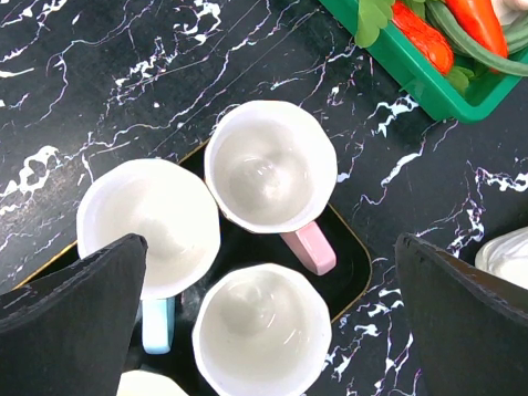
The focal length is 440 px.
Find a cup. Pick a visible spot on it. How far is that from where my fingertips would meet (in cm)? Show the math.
Where the fingertips would meet: pixel (271, 248), depth ≈ 14.9 cm
Cup: pixel (270, 173), depth ≈ 28.7 cm
Ahead = object depth − fingertip depth = 28.7 − 14.9 = 13.8 cm
Right of the fingertips ≈ -0.2 cm
Down from the fingertips ≈ -3.2 cm
Total distance = √(ahead² + right² + down²) = √(13.8² + (-0.2)² + (-3.2)²) = 14.2 cm
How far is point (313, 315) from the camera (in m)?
0.268
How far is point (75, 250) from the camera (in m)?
0.345
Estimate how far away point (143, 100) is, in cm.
37.5
